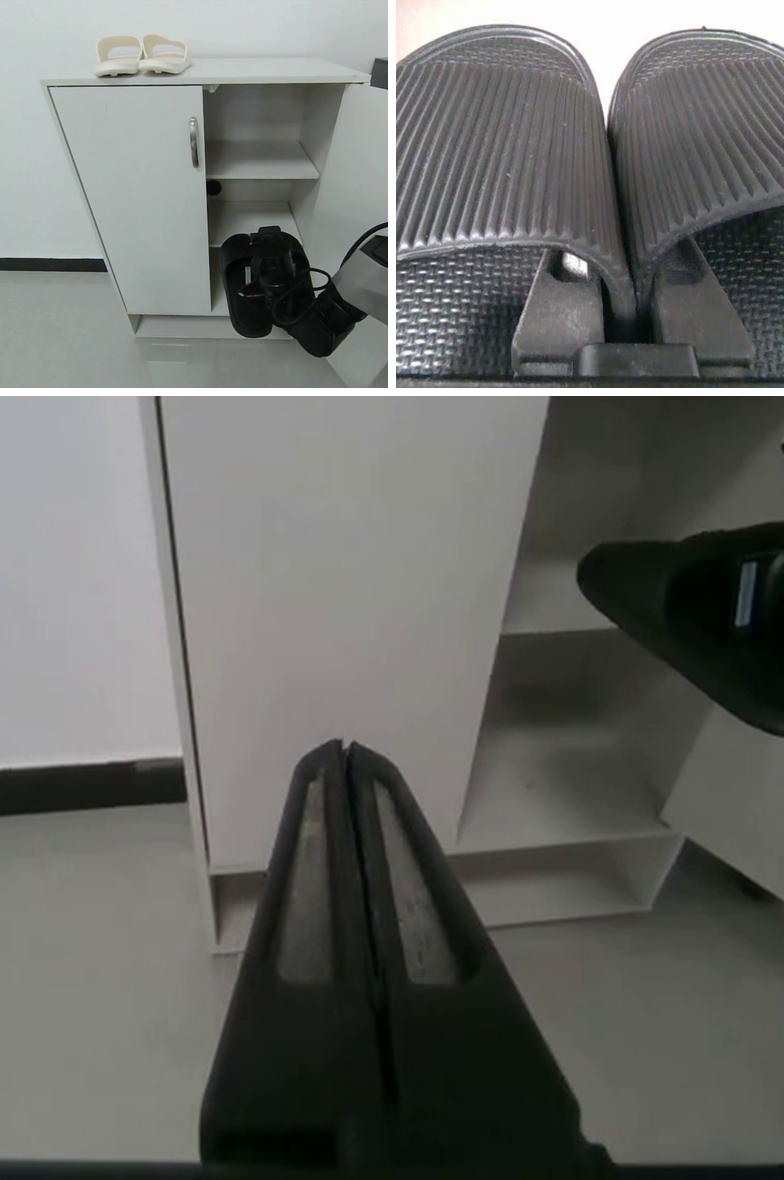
Operator: Work out how far point x=432, y=746 is from the camera's viewpoint.
a) 402 millimeters b) 592 millimeters
Robot: b) 592 millimeters
Operator: Let me know how far beyond the cabinet at pixel x=345, y=592 point x=102, y=976 sits along the viewing direction.
a) 197 millimeters b) 108 millimeters
Robot: a) 197 millimeters
Operator: what depth is point x=146, y=854 at
a) 776 millimeters b) 398 millimeters
Robot: a) 776 millimeters
Operator: What's the depth to point x=196, y=699?
a) 1629 millimeters b) 497 millimeters c) 900 millimeters d) 2949 millimeters
Robot: b) 497 millimeters
